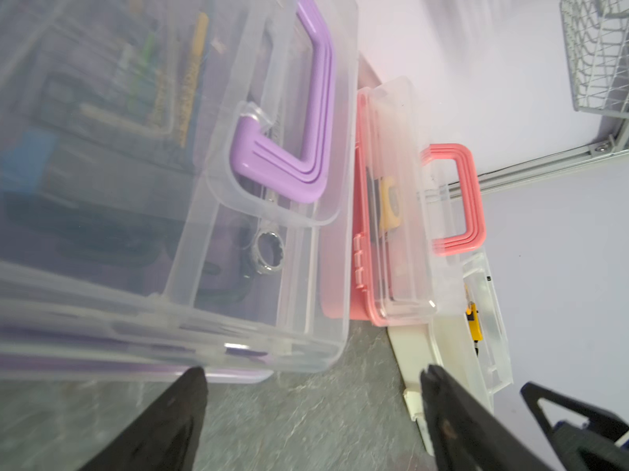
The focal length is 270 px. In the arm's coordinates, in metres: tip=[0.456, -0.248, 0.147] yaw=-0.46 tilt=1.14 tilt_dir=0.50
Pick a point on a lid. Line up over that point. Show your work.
Lid: at (406, 273)
Where the gripper would land: (157, 366)
Error right in the image ≈ 0.171 m
Error up in the image ≈ 0.070 m
Image right, in the arm's axes = (cos(yaw), sin(yaw)) = (cos(-0.46), sin(-0.46)) = (0.896, -0.444)
Image up, in the arm's axes = (-sin(yaw), cos(yaw)) = (0.444, 0.896)
Move = error right × image right + error up × image up = 0.171 × (0.896, -0.444) + 0.070 × (0.444, 0.896) = (0.184, -0.013) m
Goal = tip + move = (0.456, -0.248) + (0.184, -0.013) = (0.640, -0.261) m
Distance to move = √(0.184² + (-0.013)²) = 0.184 m
Lined up to begin with (within 0.02 m)? 0.184 ≥ 0.02, so no
